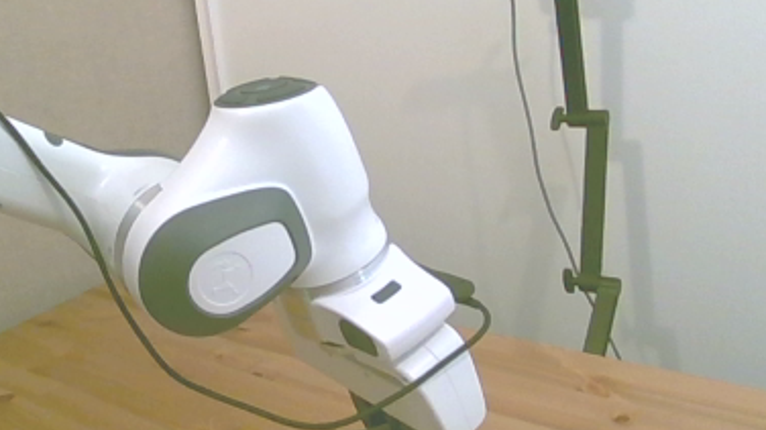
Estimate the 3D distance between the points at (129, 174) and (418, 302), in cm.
21.4
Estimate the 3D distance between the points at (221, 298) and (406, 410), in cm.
17.0
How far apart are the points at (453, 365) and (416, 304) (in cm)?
4.5
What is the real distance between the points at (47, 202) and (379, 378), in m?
0.259
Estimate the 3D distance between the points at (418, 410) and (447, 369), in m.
0.047
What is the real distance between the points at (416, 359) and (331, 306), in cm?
6.4
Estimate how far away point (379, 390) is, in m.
0.574
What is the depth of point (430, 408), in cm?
51.2
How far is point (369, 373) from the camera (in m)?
0.575
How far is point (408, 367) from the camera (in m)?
0.505
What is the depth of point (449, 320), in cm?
52.6
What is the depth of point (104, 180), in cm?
56.4
